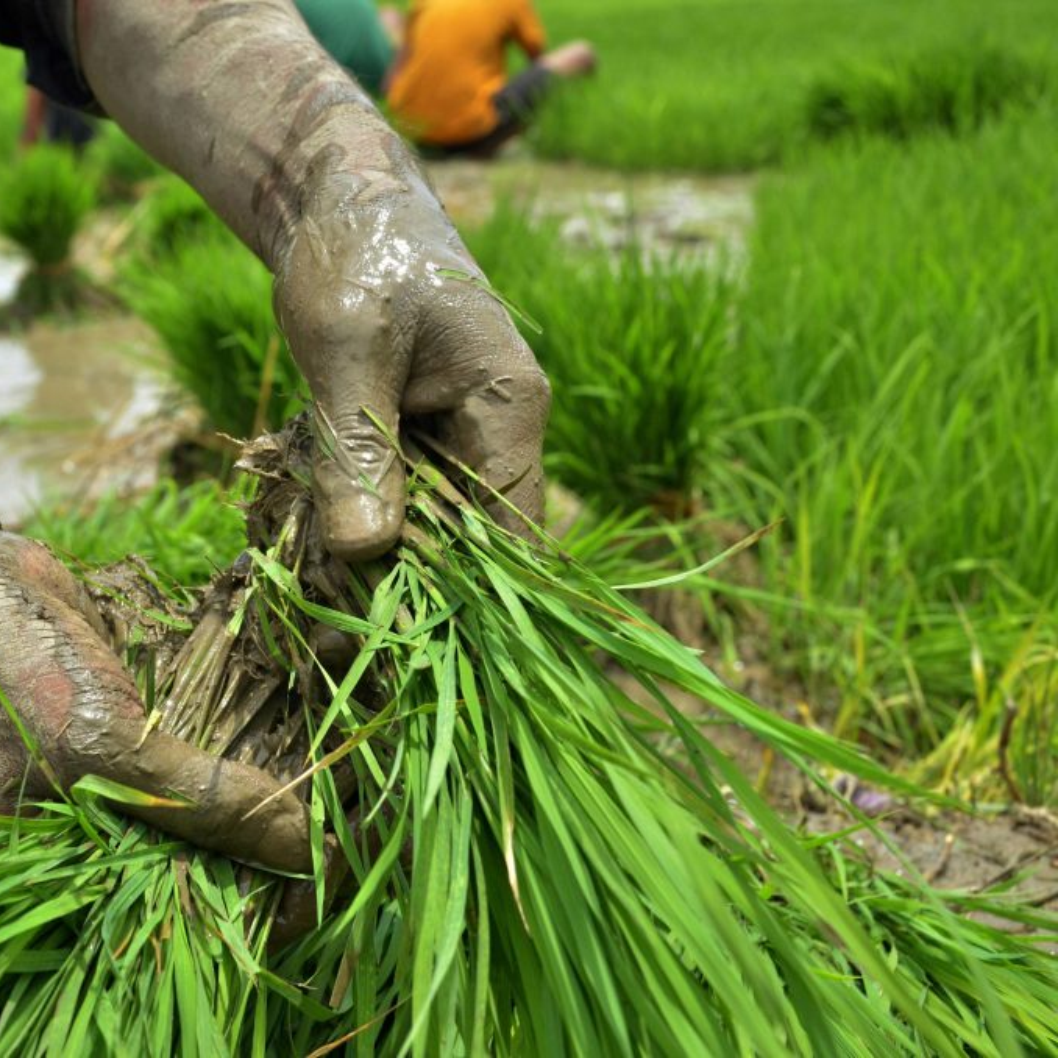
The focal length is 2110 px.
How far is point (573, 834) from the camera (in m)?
1.022
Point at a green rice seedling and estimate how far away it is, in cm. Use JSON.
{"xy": [617, 362], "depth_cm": 156.5}
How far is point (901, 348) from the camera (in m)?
1.655
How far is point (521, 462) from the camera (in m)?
1.122
